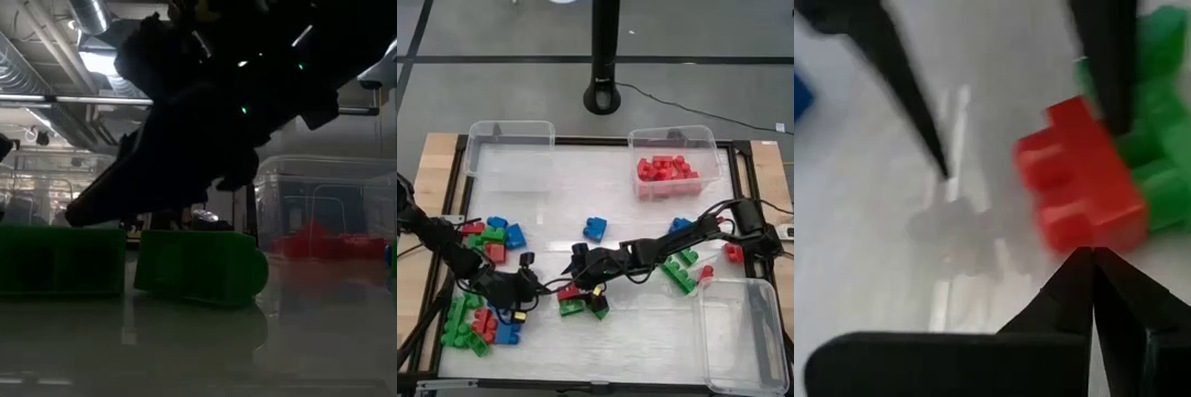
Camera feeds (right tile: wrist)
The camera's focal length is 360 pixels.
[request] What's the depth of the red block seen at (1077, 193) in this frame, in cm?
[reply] Close to 13.0 centimeters.
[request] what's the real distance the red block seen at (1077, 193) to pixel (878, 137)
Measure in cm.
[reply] The distance is about 12.4 centimeters.
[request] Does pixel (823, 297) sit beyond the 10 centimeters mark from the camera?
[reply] Yep
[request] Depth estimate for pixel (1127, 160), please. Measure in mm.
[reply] 142 millimeters, roughly.
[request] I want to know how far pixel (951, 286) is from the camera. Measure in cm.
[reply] Close to 15.0 centimeters.
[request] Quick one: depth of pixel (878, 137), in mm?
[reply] Looks like 206 millimeters.
